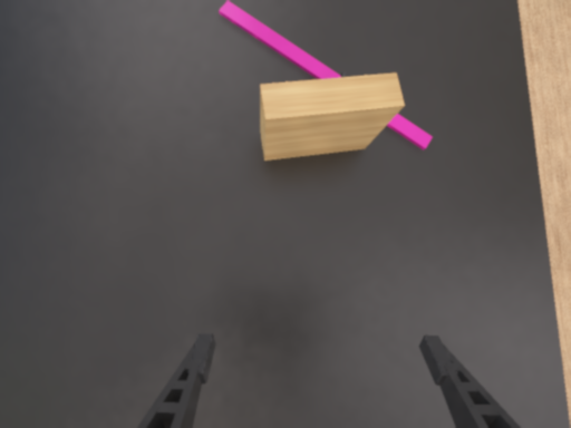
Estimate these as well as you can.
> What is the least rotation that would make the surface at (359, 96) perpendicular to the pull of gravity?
0 deg
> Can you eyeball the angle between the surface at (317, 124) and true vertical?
0 deg
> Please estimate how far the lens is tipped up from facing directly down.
11 deg
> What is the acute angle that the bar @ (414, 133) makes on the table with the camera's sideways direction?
34 deg
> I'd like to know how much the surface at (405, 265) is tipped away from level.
0 deg
